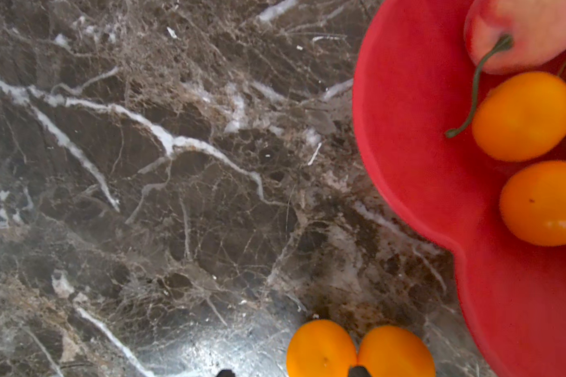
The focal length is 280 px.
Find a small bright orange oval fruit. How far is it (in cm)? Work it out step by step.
Position in the image: (523, 120)
Opposite edges: (500, 84), (549, 150)
Span in the image = √((549 − 500)² + (150 − 84)²) = 82 px
True span ≈ 3.1 cm
Distance = focal length × true span ÷ span in the image = 280 × 3.1 ÷ 82 = 10.6 cm
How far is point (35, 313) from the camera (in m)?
0.167
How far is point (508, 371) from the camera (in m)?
0.088
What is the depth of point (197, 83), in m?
0.154
